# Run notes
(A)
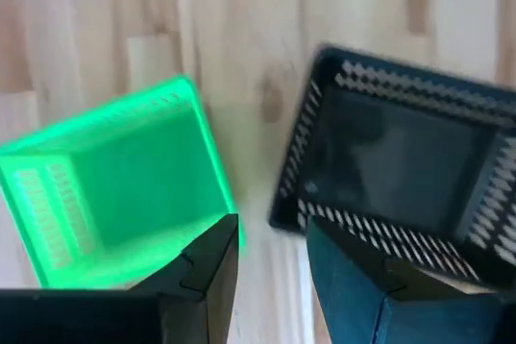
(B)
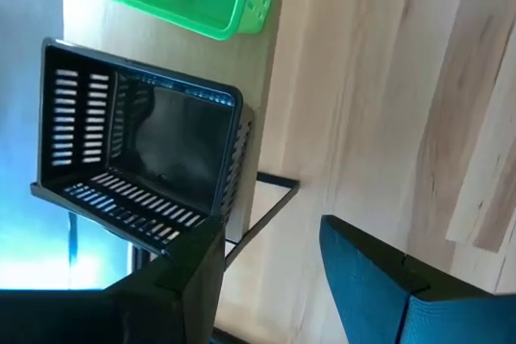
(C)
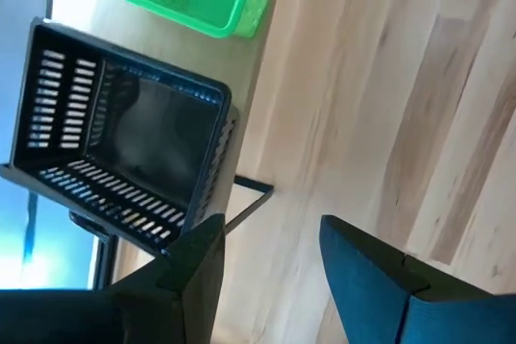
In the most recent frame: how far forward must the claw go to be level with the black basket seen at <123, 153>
The remaining forward travel before the fingers are even with the black basket seen at <123, 153> is 15.5 cm.
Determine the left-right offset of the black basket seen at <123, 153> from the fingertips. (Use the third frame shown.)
The side offset from the fingertips to the black basket seen at <123, 153> works out to 11.7 cm to the left.
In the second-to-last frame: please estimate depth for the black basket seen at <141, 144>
The range from the camera to the black basket seen at <141, 144> is 25.9 cm.
